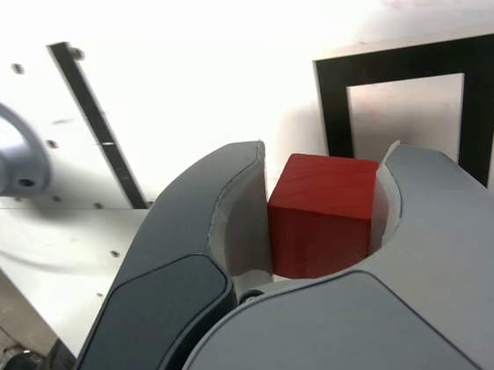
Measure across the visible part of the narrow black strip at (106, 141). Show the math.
Physical size ≈ 14.8 cm
Edges: (57, 44), (141, 209)
Size in pixels = √((141 − 57)² + (209 − 44)²) = 185 px
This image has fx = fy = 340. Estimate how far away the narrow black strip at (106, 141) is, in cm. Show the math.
Depth = focal length × physical size ÷ size in pixels = 340 × 14.8 ÷ 185 = 27.2 cm
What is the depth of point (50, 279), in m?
0.446
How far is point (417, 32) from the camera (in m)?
0.179
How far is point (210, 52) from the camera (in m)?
0.217
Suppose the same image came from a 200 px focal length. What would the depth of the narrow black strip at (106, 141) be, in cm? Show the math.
Depth = focal length × physical size ÷ size in pixels = 200 × 14.8 ÷ 185 = 16.0 cm
